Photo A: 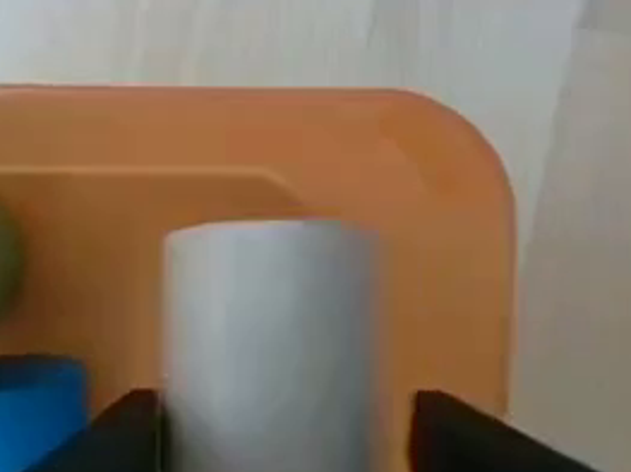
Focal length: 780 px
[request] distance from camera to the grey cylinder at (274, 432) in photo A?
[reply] Approx. 9 cm.
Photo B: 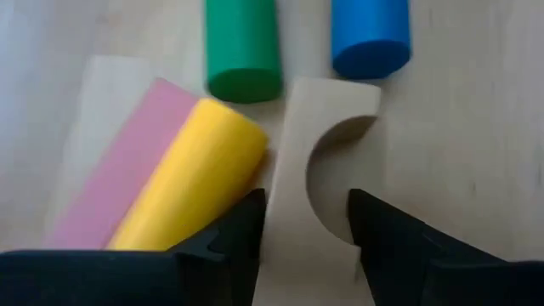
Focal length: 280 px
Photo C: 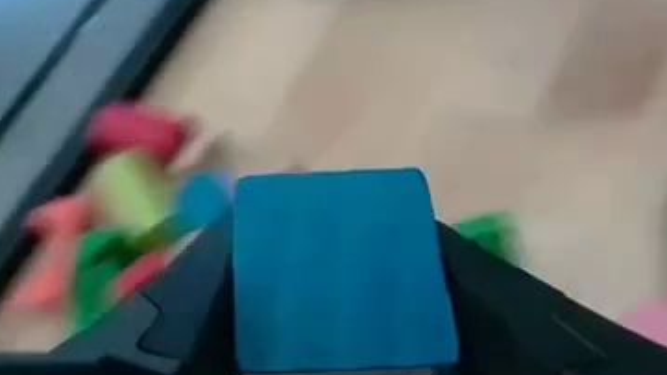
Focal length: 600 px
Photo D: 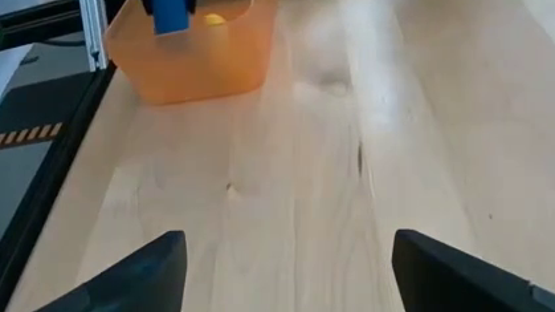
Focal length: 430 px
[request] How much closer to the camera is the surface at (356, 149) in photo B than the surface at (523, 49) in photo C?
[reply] 23 cm.
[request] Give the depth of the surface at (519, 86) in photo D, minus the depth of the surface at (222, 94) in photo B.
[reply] 20 cm.
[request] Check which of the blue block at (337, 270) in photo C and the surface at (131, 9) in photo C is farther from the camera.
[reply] The surface at (131, 9) in photo C.
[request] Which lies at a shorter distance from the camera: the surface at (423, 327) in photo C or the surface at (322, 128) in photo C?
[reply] The surface at (423, 327) in photo C.
